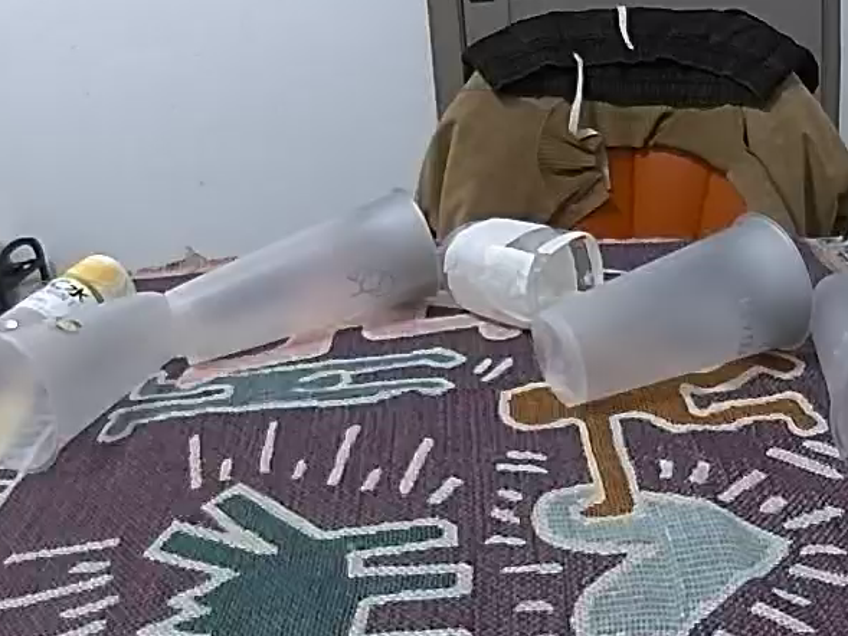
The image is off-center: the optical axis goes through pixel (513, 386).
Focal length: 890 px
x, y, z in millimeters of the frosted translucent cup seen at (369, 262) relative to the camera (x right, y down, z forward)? (-113, -103, 606)
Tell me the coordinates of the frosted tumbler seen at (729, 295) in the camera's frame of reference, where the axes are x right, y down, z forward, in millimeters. (112, -65, 492)
